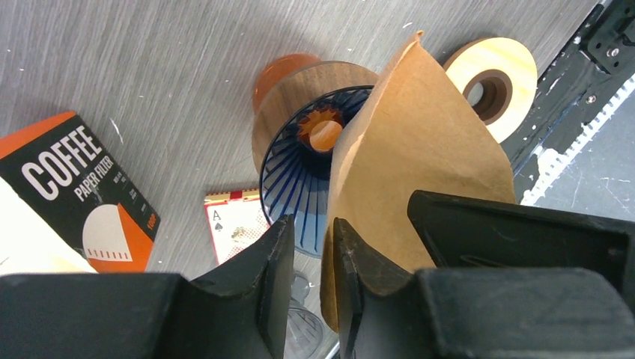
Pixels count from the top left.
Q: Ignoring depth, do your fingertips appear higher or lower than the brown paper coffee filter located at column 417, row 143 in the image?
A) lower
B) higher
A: A
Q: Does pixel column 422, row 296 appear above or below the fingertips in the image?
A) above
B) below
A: B
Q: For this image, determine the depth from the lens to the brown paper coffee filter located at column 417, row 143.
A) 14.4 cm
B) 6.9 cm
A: A
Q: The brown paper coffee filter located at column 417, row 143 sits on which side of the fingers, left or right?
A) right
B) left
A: A
